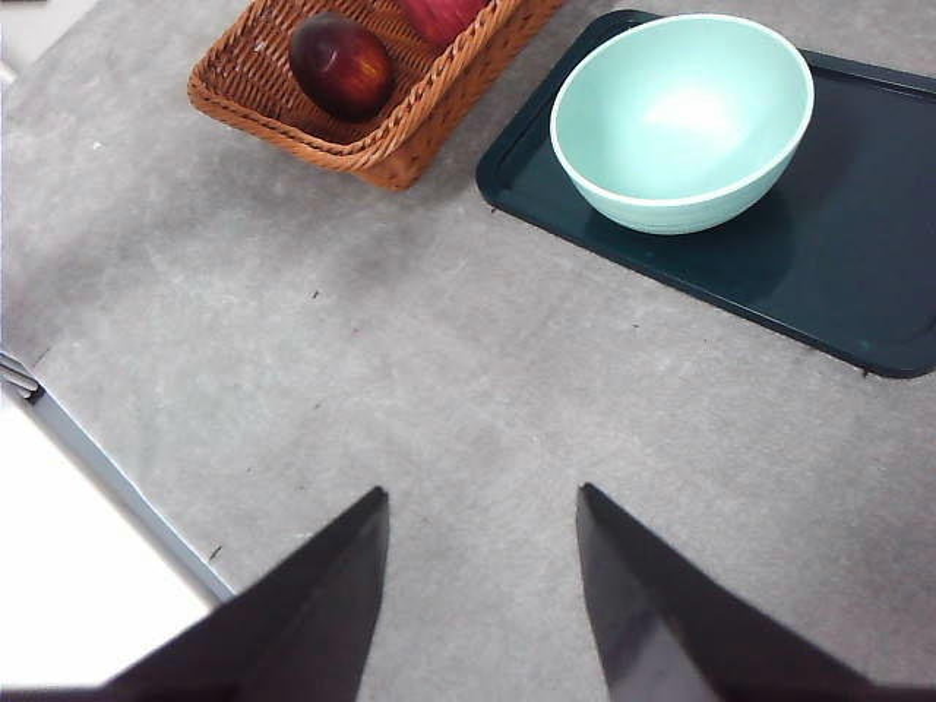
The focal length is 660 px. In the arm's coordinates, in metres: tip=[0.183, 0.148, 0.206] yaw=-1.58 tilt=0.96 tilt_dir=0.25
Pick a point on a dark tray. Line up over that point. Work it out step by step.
Dark tray: pixel (827, 263)
Going straight down, the gripper lands at: (629, 644)
Gap right in the image ~ 0.113 m
Gap up in the image ~ 0.163 m
Image right, in the arm's axes = (cos(yaw), sin(yaw)) = (cos(-1.58), sin(-1.58)) = (-0.009, -1.000)
Image up, in the arm's axes = (-sin(yaw), cos(yaw)) = (1.000, -0.009)
Move = gap right * image right + gap up * image up = 0.113 * (-0.009, -1.000) + 0.163 * (1.000, -0.009) = (0.162, -0.114) m
Target = tip + move = (0.183, 0.148) + (0.162, -0.114) = (0.345, 0.034) m
Length of the move = sqrt(0.162**2 + (-0.114)**2) = 0.198 m
Lined up before the move (within 0.02 m)? 0.198 >= 0.02, so no
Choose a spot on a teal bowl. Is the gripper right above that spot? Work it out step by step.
Teal bowl: pixel (677, 123)
Going straight down, the gripper lands at: (629, 644)
Gap right in the image ~ 0.059 m
Gap up in the image ~ 0.264 m
Image right, in the arm's axes = (cos(yaw), sin(yaw)) = (cos(-1.58), sin(-1.58)) = (-0.009, -1.000)
Image up, in the arm's axes = (-sin(yaw), cos(yaw)) = (1.000, -0.009)
Move = gap right * image right + gap up * image up = 0.059 * (-0.009, -1.000) + 0.264 * (1.000, -0.009) = (0.263, -0.061) m
Target = tip + move = (0.183, 0.148) + (0.263, -0.061) = (0.446, 0.087) m
Length of the move = sqrt(0.263**2 + (-0.061)**2) = 0.270 m
Lined up (within 0.02 m)? 0.270 >= 0.02, so no
